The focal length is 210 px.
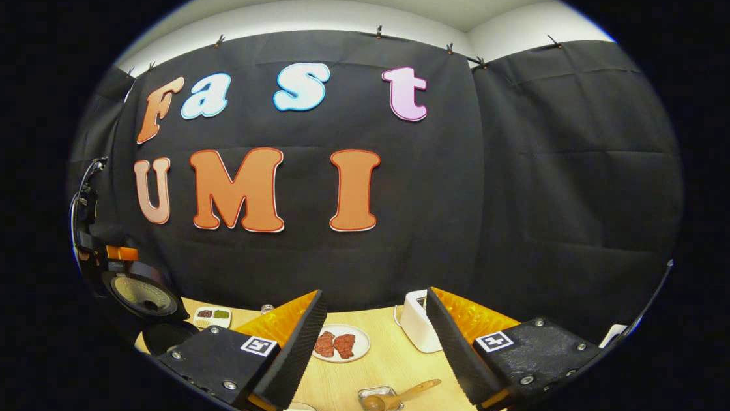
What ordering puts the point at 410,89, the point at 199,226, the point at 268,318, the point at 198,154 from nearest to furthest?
the point at 268,318 < the point at 198,154 < the point at 199,226 < the point at 410,89

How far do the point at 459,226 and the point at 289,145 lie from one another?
0.735 metres

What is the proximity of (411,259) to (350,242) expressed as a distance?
261mm

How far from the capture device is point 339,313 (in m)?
0.685

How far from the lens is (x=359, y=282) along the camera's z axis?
73.5cm

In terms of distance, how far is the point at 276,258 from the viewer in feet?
2.134

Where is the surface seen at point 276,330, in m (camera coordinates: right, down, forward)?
(-0.048, 0.075, 0.084)

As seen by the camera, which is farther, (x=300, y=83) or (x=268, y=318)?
(x=300, y=83)

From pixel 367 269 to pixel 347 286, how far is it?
0.106 metres

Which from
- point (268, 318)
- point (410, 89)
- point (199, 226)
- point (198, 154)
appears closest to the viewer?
point (268, 318)

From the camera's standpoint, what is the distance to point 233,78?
50.4 cm

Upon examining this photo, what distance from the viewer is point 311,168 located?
2.083 feet

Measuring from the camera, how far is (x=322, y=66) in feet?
1.912

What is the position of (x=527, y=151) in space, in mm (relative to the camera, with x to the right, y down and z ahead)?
(612, -228, 582)

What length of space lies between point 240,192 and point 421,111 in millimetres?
718

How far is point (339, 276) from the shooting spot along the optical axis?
0.712 meters

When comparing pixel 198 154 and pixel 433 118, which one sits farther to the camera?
pixel 433 118

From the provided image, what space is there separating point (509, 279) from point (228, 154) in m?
1.136

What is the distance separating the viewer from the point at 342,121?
2.085 feet

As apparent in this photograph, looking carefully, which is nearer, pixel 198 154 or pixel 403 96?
pixel 198 154

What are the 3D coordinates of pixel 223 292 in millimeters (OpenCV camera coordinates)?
(-567, 399, 623)

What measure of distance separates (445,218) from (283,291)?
2.303ft

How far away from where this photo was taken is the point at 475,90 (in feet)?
2.424
